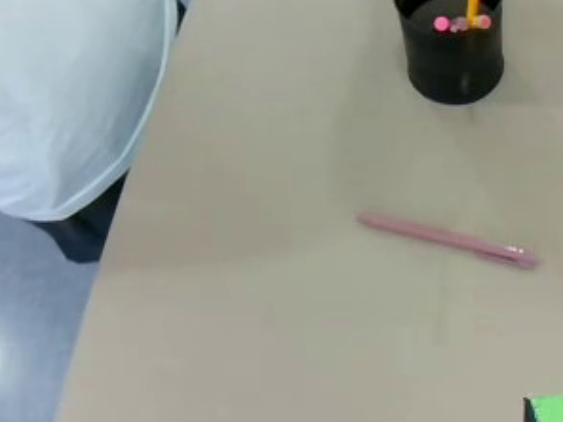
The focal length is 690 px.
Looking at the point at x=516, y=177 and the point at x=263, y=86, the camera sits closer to the point at x=516, y=177.
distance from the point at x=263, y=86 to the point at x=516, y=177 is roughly 9.4 inches
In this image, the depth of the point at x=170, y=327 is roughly 21.7 inches.
